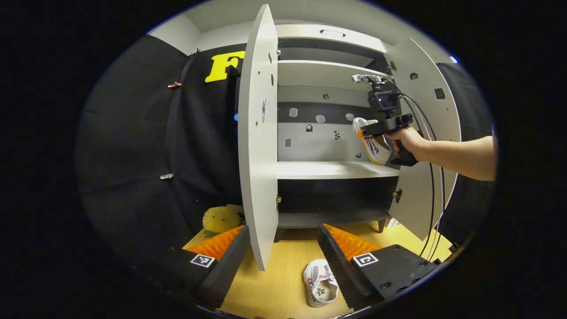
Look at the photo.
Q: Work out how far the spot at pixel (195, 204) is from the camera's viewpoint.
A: 82.8 centimeters
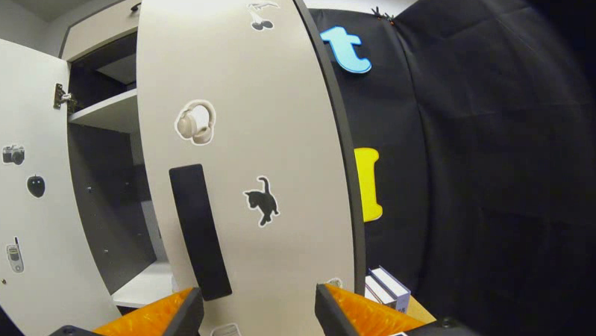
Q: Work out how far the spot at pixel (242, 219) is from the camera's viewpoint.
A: 30.8 centimeters
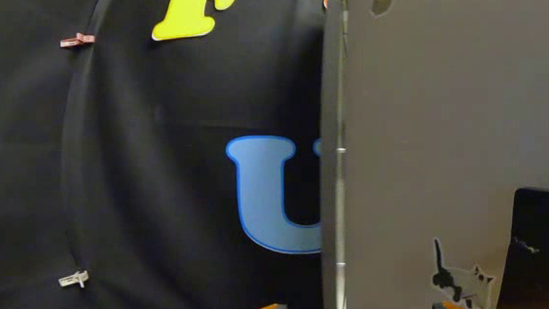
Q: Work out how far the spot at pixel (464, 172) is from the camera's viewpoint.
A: 16.1 centimeters
